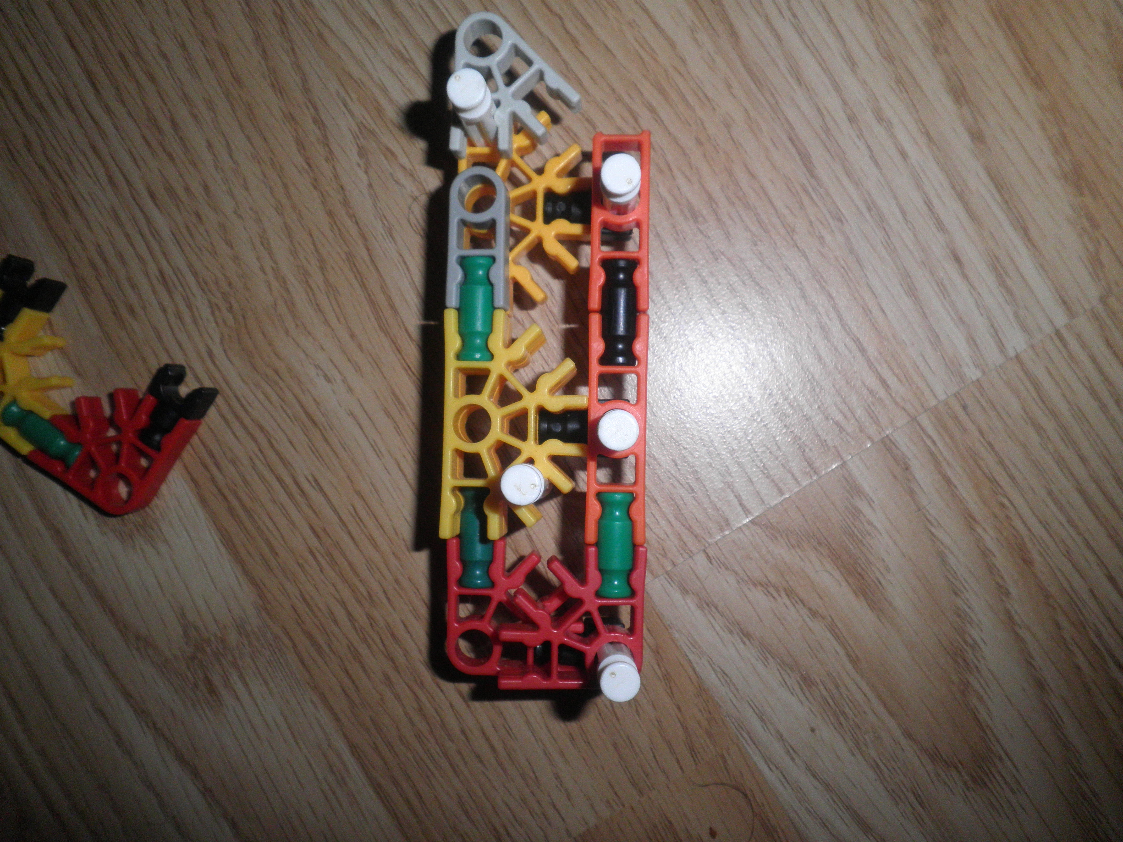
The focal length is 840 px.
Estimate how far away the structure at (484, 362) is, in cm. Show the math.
Edges: (511, 26), (502, 688)
Physical size: about 11.3 cm
Size in pixels = sqrt((511 - 502)^2 + (688 - 26)^2) = 662 px
Distance from the camera = focal length * physical size / size in pixels = 840 * 11.3 / 662 = 14.3 cm
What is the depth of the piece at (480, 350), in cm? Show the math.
Edges: (511, 25), (502, 688)
Physical size: about 11.3 cm
Size in pixels = sqrt((511 - 502)^2 + (688 - 25)^2) = 663 px
Distance from the camera = focal length * physical size / size in pixels = 840 * 11.3 / 663 = 14.3 cm
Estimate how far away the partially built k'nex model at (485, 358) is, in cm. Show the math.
Edges: (503, 21), (503, 687)
Physical size: about 11.4 cm
Size in pixels = 687 - 21 = 666 px
Distance from the camera = focal length * physical size / size in pixels = 840 * 11.4 / 666 = 14.4 cm
